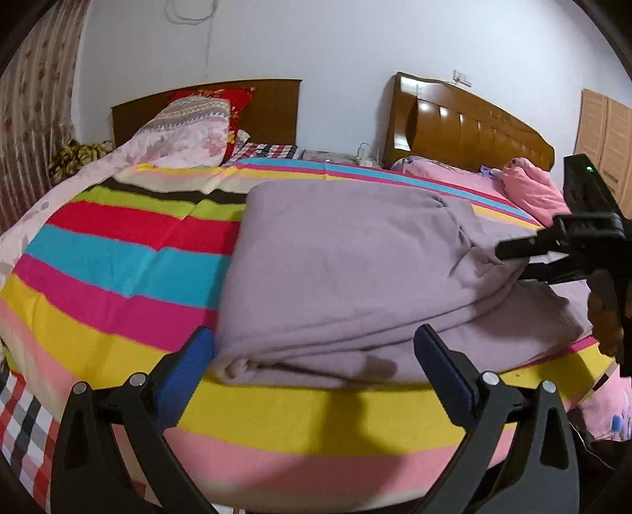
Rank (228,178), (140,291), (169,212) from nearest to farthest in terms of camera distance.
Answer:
(140,291) → (169,212) → (228,178)

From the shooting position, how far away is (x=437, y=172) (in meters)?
1.071

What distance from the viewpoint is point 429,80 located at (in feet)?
3.805

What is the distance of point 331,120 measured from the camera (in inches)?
55.36

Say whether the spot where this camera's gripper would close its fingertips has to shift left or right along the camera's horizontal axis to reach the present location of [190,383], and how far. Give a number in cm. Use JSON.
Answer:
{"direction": "left", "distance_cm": 5.0}

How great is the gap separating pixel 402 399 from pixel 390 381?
1.4cm

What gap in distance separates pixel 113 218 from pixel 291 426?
31.2cm

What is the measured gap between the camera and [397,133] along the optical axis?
1359 mm

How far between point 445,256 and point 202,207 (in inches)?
10.64

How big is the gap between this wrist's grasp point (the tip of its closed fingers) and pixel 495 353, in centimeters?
13.6

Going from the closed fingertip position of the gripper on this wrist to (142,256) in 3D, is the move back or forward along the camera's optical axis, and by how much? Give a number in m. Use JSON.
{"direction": "forward", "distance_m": 0.057}

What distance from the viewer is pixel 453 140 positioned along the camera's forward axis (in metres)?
1.298

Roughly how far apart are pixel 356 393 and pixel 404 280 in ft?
0.267

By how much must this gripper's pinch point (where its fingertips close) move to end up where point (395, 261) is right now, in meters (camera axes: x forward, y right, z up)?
(0.039, 0.058, 0.034)

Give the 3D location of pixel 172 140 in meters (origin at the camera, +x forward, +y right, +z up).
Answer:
(0.939, -0.697, 0.585)

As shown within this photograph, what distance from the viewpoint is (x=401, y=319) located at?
0.426 feet

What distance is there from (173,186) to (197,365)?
0.342 metres

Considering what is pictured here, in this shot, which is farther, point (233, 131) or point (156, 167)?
point (233, 131)

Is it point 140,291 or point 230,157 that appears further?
point 230,157

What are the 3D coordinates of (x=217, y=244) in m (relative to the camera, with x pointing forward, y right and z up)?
(0.213, -0.090, 0.015)

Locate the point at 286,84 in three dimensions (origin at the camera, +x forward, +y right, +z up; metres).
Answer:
(1.232, -0.181, 1.096)

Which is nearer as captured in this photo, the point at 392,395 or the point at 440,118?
the point at 392,395

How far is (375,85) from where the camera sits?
4.118 ft

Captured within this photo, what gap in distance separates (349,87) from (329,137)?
14.79 inches

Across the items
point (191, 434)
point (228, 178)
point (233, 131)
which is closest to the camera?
point (191, 434)

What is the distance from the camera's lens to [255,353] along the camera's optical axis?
10.5 centimetres

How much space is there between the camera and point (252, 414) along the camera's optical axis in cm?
10.2
